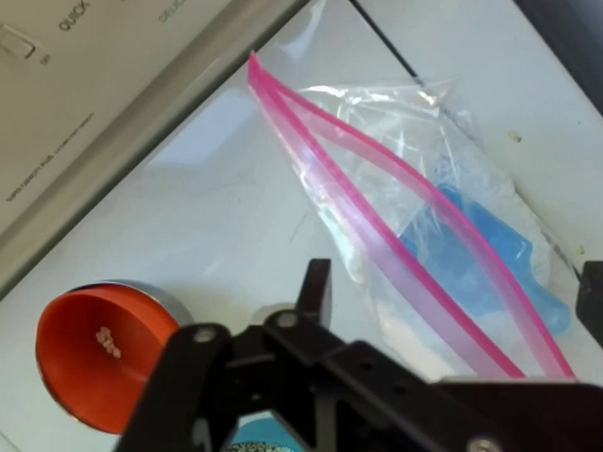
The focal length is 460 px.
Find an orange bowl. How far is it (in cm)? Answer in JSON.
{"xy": [77, 371], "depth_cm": 37.3}
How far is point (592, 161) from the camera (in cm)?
35.0
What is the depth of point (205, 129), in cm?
36.0
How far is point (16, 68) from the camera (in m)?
0.270
